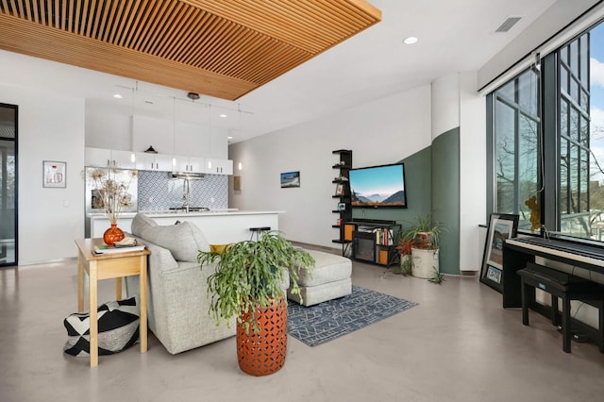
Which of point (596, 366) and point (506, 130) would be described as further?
point (506, 130)

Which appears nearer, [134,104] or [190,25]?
[190,25]

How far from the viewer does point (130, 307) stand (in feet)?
8.30

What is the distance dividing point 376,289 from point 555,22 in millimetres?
3331

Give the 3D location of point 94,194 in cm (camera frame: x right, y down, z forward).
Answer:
(-412, -12, 634)

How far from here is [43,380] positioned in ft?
6.57

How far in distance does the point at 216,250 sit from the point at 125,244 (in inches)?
28.1

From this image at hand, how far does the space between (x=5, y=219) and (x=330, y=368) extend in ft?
19.7

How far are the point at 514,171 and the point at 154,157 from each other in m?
6.62

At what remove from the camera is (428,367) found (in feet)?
7.11

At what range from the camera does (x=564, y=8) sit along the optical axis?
2898 millimetres

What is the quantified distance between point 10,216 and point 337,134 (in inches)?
236

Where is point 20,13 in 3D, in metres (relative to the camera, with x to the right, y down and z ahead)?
(-2.35, -1.56, 2.66)

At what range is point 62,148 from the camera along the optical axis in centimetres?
564

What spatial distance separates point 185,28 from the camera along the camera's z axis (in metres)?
2.96

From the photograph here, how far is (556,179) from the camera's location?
126 inches

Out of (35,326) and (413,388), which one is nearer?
(413,388)

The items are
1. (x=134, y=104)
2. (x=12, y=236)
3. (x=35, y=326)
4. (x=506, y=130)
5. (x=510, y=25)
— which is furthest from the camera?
(x=134, y=104)

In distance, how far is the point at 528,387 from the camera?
6.35ft

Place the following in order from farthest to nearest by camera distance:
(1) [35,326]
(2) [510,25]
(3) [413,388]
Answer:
1. (2) [510,25]
2. (1) [35,326]
3. (3) [413,388]

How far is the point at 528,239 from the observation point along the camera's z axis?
10.3ft

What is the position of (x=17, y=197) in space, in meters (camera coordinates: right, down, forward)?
(-4.71, -0.05, 5.28)

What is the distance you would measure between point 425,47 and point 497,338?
3.25 meters
